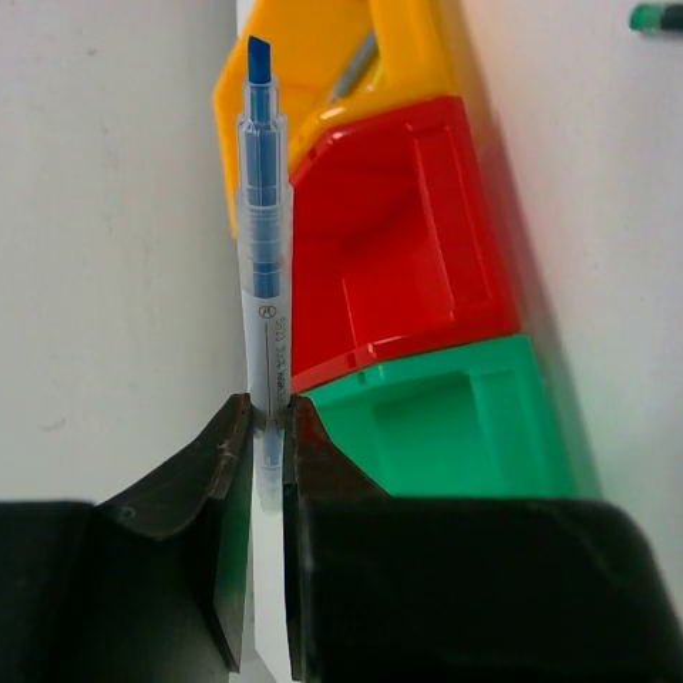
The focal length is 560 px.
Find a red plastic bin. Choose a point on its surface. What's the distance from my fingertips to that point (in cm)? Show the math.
Where the fingertips would meet: pixel (269, 410), depth ≈ 14.9 cm
Red plastic bin: pixel (399, 273), depth ≈ 35.6 cm
Forward = object depth − fingertip depth = 35.6 − 14.9 = 20.7 cm
Right of the fingertips ≈ 7.5 cm
Down from the fingertips ≈ -6.4 cm
Straight-line distance = √(forward² + right² + down²) = √(20.7² + 7.5² + (-6.4)²) = 22.9 cm
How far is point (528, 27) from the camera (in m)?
0.257
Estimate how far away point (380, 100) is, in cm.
27.1
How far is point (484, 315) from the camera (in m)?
0.245
